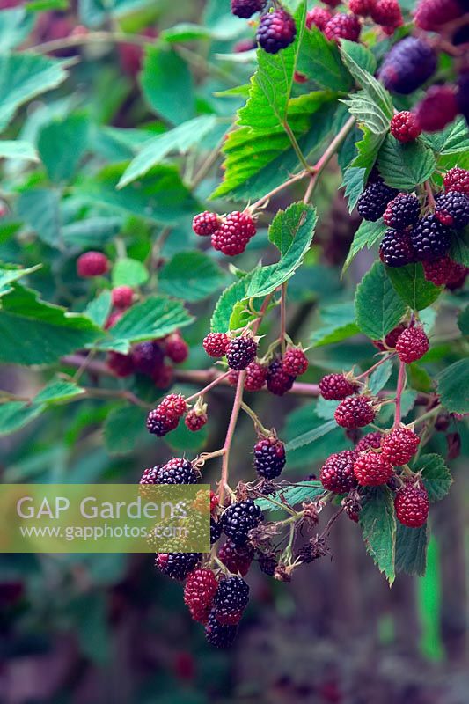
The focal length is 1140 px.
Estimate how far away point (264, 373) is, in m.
0.559
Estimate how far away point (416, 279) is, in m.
0.530
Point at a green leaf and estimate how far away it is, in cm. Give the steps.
Pixel: (380, 529)
Opposite edges: (376, 487), (390, 584)
Size in pixels = √((390 − 376)² + (584 − 487)²) = 98 px
True size ≈ 4.3 cm
Depth = focal length × true size / size in pixels = 1140 × 4.3 / 98 = 50.0 cm
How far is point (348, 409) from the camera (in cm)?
52.5
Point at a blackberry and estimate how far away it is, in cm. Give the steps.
Pixel: (407, 65)
Opposite edges: (386, 87), (428, 44)
Size in pixels = √((428 − 386)² + (87 − 44)²) = 60 px
True size ≈ 2.4 cm
Depth = focal length × true size / size in pixels = 1140 × 2.4 / 60 = 45.6 cm
